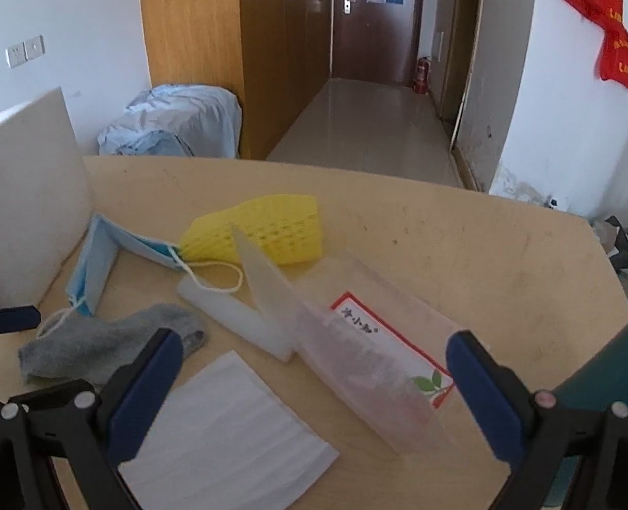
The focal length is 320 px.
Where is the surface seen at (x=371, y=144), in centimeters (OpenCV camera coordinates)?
(40.4, -77.7, 210.5)

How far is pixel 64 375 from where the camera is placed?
0.16 m

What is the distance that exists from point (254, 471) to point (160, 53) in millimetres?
1803

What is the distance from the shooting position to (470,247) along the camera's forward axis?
0.27 meters

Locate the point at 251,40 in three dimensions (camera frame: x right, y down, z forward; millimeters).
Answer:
(-314, -1057, 1284)

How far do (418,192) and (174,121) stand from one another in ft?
3.73

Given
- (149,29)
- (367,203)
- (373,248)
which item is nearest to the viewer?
(373,248)

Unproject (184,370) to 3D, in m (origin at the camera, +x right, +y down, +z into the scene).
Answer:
(-0.085, 0.077, 0.187)

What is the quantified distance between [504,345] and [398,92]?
11.672 ft

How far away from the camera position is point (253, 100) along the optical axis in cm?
151.4

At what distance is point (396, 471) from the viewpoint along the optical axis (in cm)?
14.4

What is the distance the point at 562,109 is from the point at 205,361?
155.4 cm

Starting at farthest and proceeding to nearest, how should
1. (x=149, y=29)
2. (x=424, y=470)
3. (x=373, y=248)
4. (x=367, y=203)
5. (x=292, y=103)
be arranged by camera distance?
(x=292, y=103) → (x=149, y=29) → (x=367, y=203) → (x=373, y=248) → (x=424, y=470)

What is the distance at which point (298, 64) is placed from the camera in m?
2.11

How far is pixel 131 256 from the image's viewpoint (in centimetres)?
25.9

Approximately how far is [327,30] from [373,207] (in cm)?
356.2

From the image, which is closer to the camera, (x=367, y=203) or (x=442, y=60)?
(x=367, y=203)

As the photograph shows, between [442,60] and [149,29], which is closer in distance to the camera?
[149,29]

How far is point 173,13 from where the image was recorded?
3.609 feet

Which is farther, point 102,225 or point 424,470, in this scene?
point 102,225

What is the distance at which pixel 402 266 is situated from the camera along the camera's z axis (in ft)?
0.84

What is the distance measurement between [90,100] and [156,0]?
622 millimetres

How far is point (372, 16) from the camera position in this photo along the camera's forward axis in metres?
2.78
